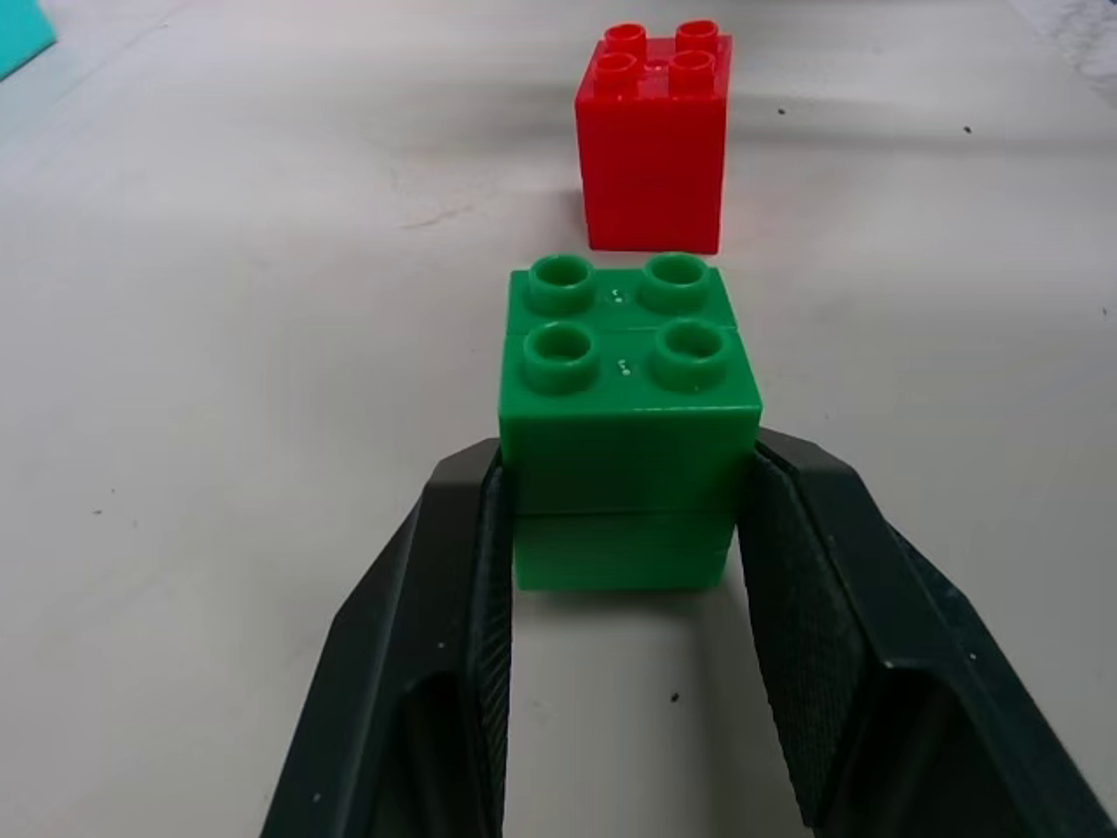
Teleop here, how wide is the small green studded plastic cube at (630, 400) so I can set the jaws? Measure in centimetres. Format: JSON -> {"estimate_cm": 3.0}
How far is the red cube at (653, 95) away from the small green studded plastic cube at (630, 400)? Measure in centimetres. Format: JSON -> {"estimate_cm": 7.5}
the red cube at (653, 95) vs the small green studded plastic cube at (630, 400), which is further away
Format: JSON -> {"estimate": "red cube"}
